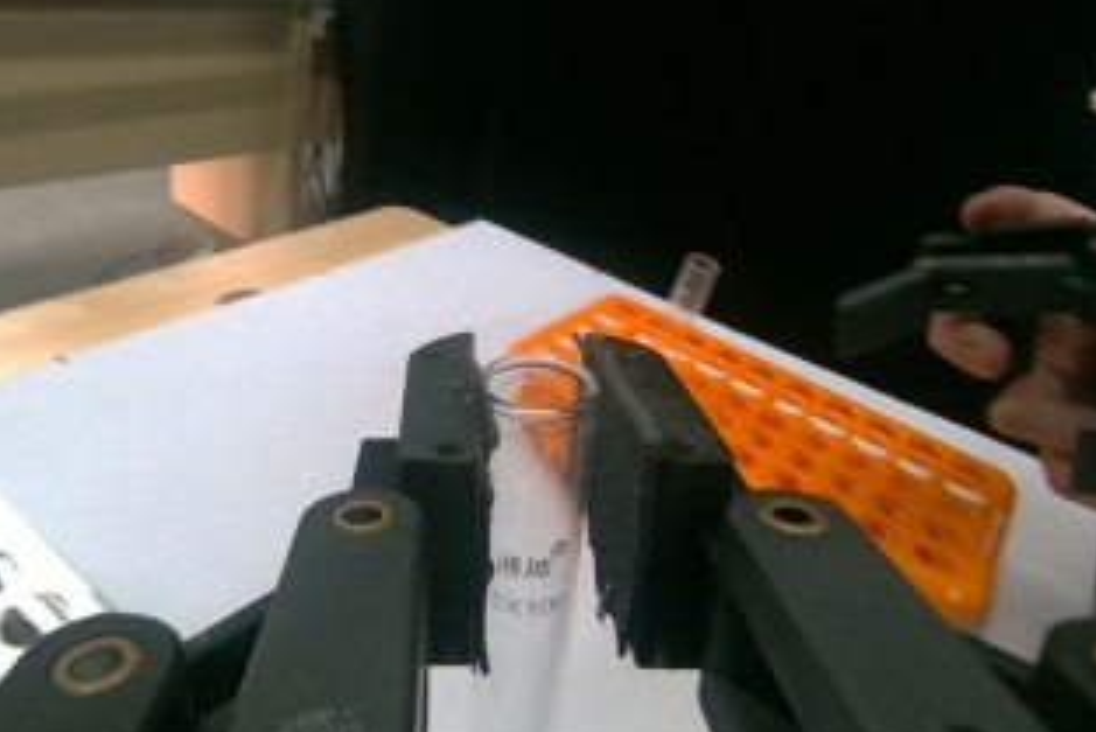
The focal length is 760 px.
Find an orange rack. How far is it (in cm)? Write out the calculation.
Position in the image: (814, 446)
Endpoints: (587, 305), (995, 557)
Size in pixels = sqrt((995 - 587)^2 + (557 - 305)^2) = 480 px
Physical size: about 24.5 cm
Depth = focal length * physical size / size in pixels = 760 * 24.5 / 480 = 38.8 cm
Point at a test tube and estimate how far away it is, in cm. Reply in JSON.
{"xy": [540, 390], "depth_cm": 10.4}
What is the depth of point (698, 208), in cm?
119.8
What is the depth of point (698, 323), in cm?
56.7
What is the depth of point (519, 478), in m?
0.10
